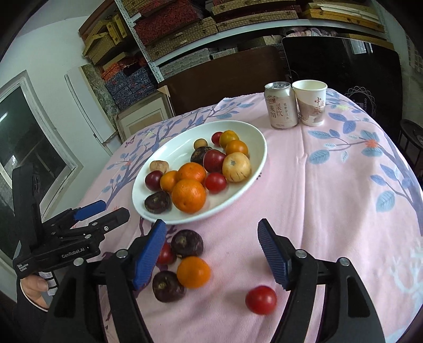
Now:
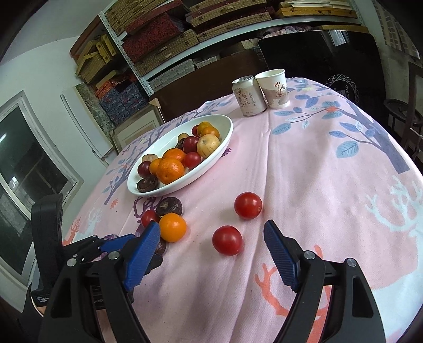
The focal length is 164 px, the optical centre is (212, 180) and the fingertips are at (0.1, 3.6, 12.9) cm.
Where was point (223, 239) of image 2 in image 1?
[259, 300]
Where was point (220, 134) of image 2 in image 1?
[249, 152]
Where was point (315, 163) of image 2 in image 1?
[356, 215]
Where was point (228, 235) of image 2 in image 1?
[264, 296]
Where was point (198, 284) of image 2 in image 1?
[223, 334]
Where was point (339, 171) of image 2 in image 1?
[376, 228]
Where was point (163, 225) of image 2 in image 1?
[181, 269]
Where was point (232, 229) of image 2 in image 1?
[268, 290]
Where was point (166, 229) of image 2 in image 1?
[184, 273]
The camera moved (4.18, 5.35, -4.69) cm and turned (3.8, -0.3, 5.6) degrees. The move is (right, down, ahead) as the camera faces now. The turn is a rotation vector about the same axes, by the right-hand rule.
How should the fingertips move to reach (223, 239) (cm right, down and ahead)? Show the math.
In image 1: (259, 300)
Lens distortion: too large to triangulate
Estimated depth ≈ 14.7 cm
Right of the camera ≈ 1.1 cm
Down from the camera ≈ 5.6 cm
From the fingertips = (right, down, depth) - fingertips = (1.1, 5.6, 14.7) - (0.1, 3.6, 12.9) = (1.0, 2.0, 1.8) cm
Would closing now pinch that exact spot? no
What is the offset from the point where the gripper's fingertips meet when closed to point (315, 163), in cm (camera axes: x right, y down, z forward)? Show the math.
In image 1: (356, 215)
Lens distortion: too large to triangulate
Estimated depth ≈ 17.5 cm
Right of the camera ≈ 13.0 cm
Down from the camera ≈ -2.1 cm
From the fingertips = (right, down, depth) - fingertips = (13.0, -2.1, 17.5) - (0.1, 3.6, 12.9) = (12.9, -5.7, 4.6) cm
Would closing now pinch that exact spot? no
